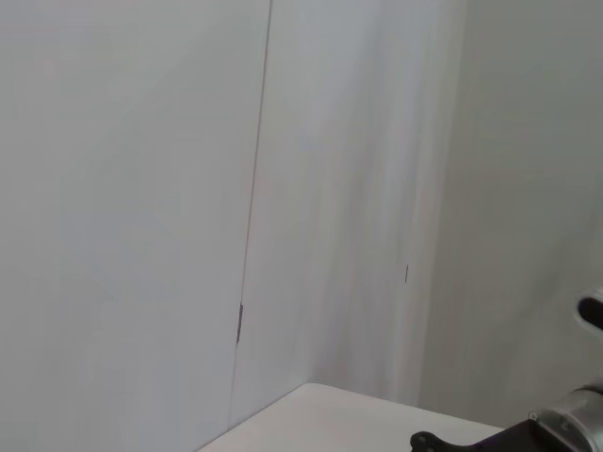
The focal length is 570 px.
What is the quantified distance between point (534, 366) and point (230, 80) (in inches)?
50.34

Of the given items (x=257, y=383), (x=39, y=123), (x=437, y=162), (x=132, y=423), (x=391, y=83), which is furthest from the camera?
(x=437, y=162)

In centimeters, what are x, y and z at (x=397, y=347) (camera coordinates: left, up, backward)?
(-22.9, -26.6, -129.2)

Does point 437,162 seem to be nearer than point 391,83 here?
No

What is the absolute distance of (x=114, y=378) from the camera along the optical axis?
1.493ft

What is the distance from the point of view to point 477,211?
5.127 feet

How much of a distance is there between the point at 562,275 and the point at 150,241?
1291mm

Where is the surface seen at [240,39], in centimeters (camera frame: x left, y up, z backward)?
(5.3, 18.4, -55.9)

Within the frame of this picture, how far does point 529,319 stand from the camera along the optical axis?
4.955 feet

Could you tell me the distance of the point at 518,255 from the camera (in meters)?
1.520

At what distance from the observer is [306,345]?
80.6 cm

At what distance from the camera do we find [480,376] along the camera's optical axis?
1.563 metres

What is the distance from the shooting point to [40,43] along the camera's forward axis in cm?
35.7

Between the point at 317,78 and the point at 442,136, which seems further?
the point at 442,136

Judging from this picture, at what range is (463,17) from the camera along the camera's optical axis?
4.980ft

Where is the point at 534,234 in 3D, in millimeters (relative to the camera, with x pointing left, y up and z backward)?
(-623, -16, -1504)

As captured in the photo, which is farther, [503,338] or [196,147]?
[503,338]

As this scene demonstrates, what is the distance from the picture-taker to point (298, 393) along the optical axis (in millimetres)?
784

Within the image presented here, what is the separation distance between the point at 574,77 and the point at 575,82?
12mm

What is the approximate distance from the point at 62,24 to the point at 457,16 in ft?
4.187

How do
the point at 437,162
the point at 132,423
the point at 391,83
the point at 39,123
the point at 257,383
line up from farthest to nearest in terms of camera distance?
the point at 437,162, the point at 391,83, the point at 257,383, the point at 132,423, the point at 39,123

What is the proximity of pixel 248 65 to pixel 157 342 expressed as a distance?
284 mm

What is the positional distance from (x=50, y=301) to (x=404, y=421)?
0.500 m
